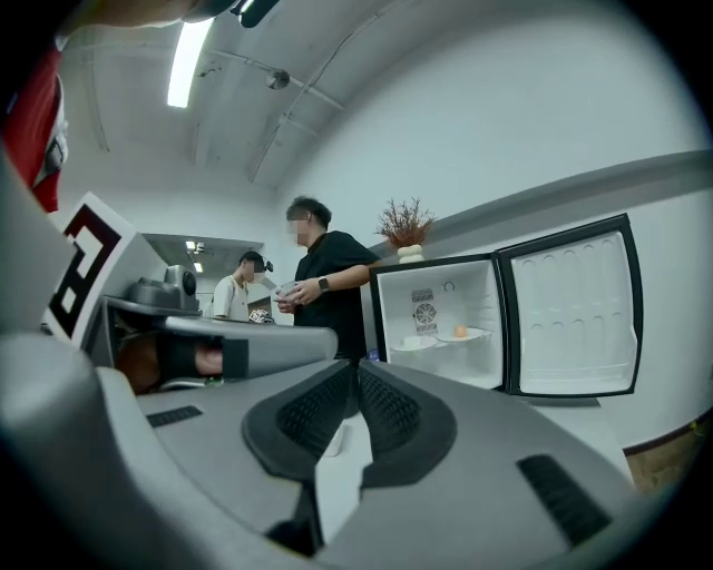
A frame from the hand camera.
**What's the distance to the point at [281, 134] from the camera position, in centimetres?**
152.3 cm

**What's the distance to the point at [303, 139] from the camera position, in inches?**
66.1 in

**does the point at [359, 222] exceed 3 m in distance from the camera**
nope

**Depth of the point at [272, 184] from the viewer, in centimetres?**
237.1 cm

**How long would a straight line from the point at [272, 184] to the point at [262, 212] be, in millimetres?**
556 mm

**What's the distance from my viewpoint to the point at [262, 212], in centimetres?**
225.4 cm

